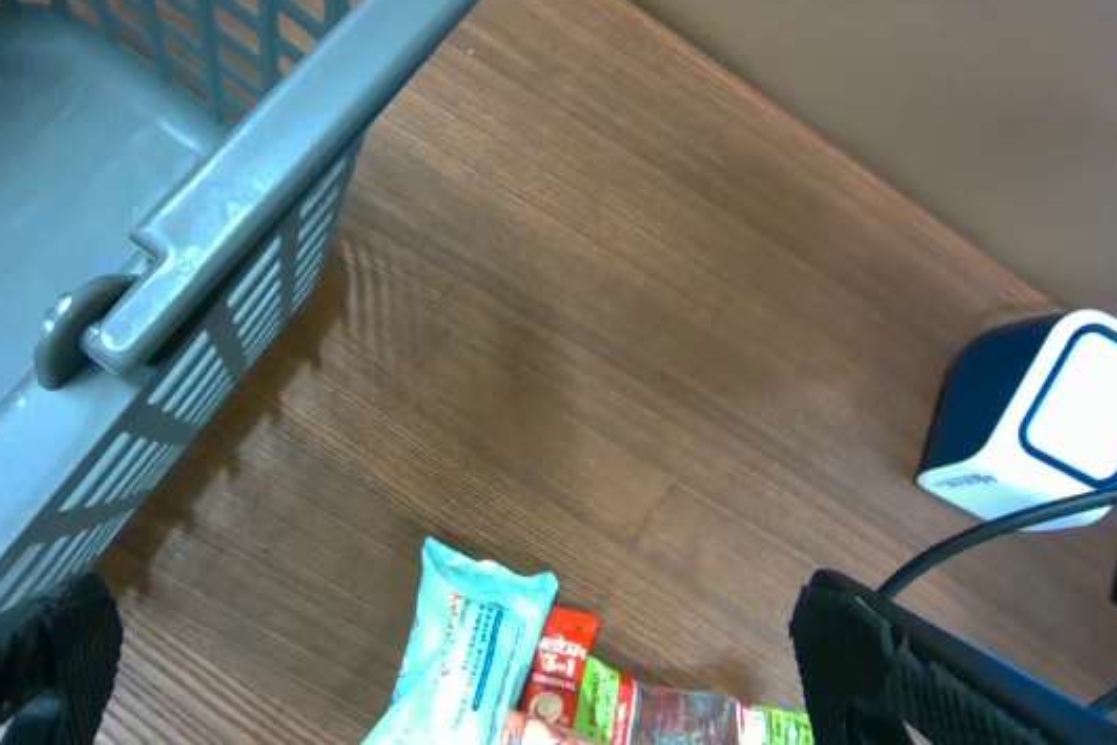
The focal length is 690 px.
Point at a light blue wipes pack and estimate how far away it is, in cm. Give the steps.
Position in the image: (470, 640)
Edges: (408, 643), (525, 680)
Apparent size = √((525 − 408)² + (680 − 643)²) = 123 px
True size ≈ 6.6 cm
Depth = focal length × true size / apparent size = 690 × 6.6 / 123 = 37.0 cm
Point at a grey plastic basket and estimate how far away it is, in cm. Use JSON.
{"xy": [36, 238], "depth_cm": 35.8}
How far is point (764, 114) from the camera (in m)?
0.485
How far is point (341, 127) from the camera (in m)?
0.143
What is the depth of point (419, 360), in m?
0.405
